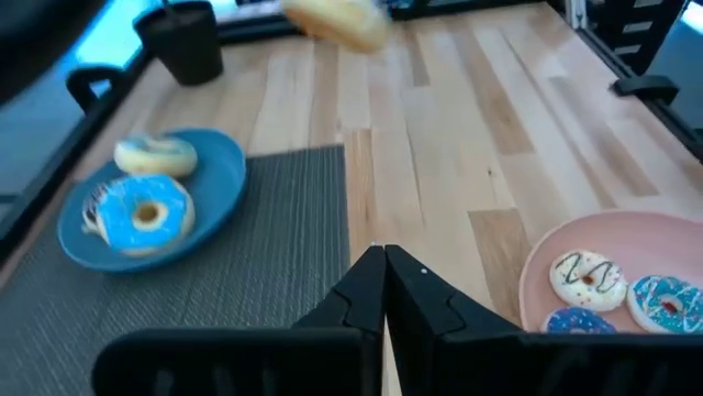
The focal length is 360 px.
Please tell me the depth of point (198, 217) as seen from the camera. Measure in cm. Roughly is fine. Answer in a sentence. It's 39 centimetres away.
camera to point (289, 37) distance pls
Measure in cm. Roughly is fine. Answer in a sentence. The depth is 69 centimetres.
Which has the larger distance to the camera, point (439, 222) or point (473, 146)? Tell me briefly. Point (473, 146).
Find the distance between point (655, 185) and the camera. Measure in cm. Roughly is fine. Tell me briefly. Roughly 35 centimetres from the viewpoint.
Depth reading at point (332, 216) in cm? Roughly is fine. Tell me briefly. 38 centimetres, roughly.
